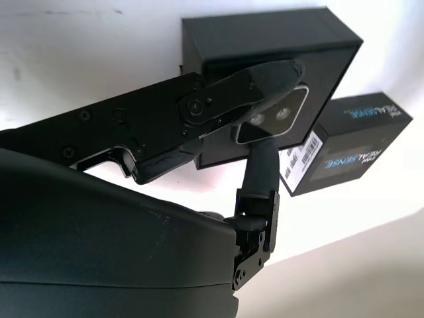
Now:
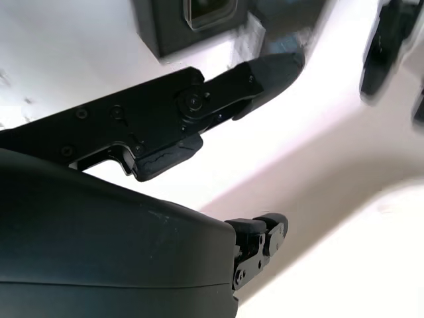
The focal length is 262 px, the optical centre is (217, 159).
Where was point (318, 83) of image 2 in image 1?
[376, 185]
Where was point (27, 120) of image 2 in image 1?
hidden
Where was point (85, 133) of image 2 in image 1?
on the gripper
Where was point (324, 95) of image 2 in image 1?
[382, 196]
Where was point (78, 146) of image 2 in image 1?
on the gripper
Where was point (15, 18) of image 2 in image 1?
[66, 106]
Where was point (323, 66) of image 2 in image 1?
[386, 170]
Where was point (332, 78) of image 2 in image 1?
[394, 181]
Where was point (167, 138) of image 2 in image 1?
on the gripper
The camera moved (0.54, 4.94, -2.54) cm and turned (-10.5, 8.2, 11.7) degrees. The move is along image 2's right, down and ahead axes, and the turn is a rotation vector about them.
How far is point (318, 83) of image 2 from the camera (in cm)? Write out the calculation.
In image 1: (376, 185)
Lens distortion: small
Corrected for the turn = (376, 185) rotated by (10.5, -8.2, -11.7) degrees = (327, 110)
Parallax in y = 110 - 83 = 27 px
Pixels from centre = 110 - 159 = -49 px
Depth = (focal length * move down - pixels from centre * move ahead) / parallax = (262 * 4.94 - (-49) * (-2.54)) / 27 = (1294.28 - 124.46) / 27 = 1169.82 / 27 = 43.3 cm
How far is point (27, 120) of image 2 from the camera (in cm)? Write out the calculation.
In image 1: hidden, so can't triangulate
Estimated depth ~ 21.8 cm
